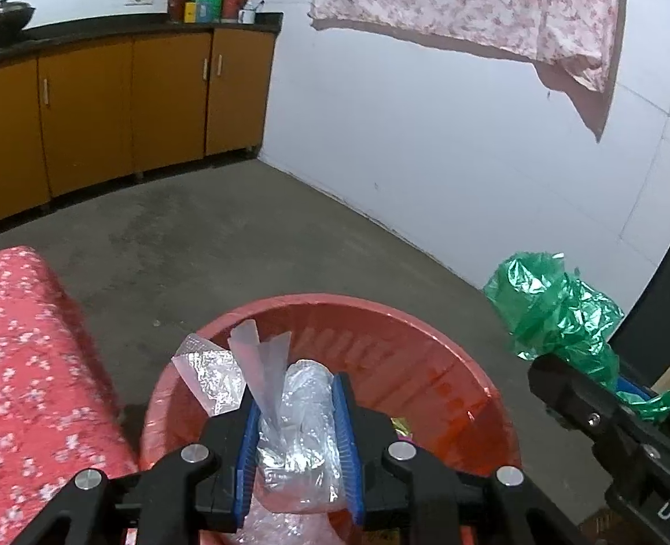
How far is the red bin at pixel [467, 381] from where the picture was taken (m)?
0.295
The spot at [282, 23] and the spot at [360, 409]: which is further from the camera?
spot at [282, 23]
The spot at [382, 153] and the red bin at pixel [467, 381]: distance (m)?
1.270
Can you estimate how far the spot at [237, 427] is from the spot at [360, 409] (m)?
0.034
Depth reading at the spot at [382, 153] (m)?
1.417
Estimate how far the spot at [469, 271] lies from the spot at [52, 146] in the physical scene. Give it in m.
1.755
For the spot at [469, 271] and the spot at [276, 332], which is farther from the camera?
spot at [469, 271]
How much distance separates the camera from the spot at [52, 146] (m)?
1.036
